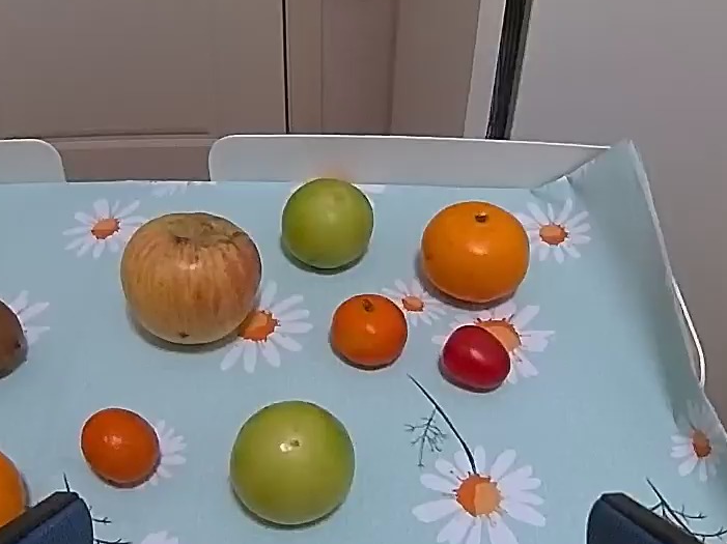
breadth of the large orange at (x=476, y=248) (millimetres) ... 59
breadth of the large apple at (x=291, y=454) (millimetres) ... 52
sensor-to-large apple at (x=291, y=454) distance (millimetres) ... 311
